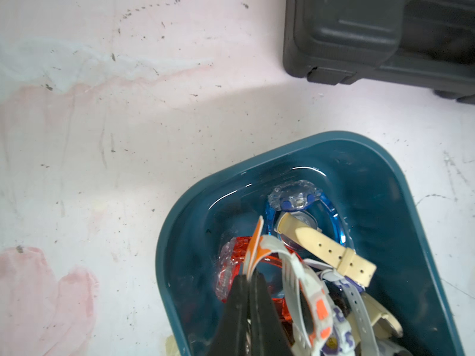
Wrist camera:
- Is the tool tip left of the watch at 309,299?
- yes
